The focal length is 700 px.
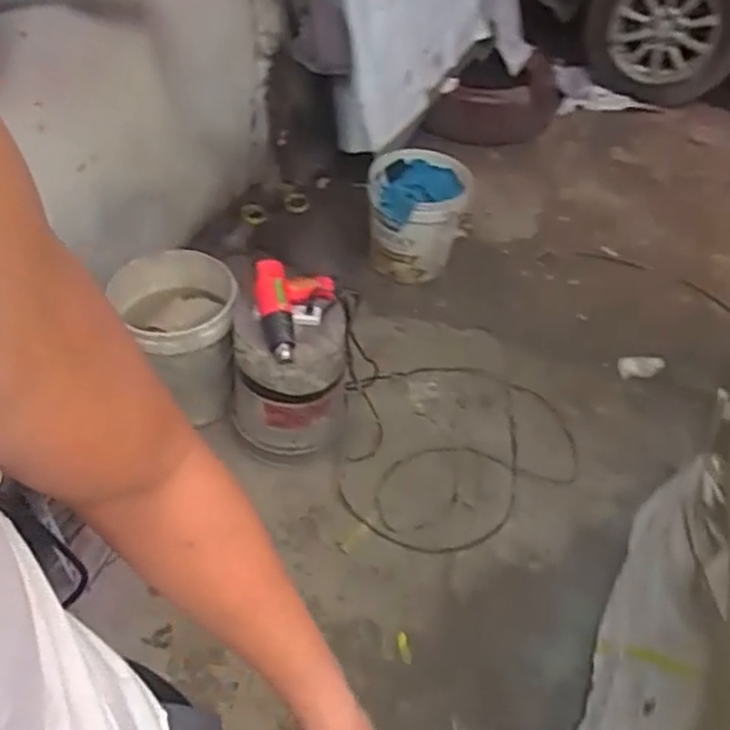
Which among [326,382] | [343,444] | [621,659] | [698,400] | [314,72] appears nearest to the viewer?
[621,659]

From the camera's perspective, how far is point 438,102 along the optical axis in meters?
2.789

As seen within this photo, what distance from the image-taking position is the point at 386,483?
1.754m

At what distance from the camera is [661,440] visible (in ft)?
6.350

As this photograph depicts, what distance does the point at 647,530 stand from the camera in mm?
1384

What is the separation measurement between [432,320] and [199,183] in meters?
0.799

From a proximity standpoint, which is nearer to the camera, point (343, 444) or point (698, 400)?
point (343, 444)

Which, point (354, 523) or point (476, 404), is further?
point (476, 404)

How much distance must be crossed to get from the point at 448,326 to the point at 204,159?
0.869 metres

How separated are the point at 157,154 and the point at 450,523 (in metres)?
1.171

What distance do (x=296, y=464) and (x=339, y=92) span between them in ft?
4.272

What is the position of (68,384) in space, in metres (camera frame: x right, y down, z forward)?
(-0.126, 0.009, 0.295)

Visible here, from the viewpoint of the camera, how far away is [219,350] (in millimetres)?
1632

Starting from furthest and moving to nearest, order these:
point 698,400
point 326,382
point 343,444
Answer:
point 698,400
point 343,444
point 326,382

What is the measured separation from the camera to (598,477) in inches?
73.54

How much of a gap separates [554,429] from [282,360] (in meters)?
0.865

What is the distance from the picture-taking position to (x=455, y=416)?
1896 millimetres

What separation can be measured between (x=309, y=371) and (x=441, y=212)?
0.829 m

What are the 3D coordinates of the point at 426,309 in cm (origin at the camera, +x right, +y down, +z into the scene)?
(19.4, -17.3, 221.6)

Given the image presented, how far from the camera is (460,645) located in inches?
58.91

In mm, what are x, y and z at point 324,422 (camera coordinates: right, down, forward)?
(-99, 140, 1696)

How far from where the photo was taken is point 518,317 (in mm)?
2262

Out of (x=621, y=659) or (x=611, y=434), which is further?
(x=611, y=434)
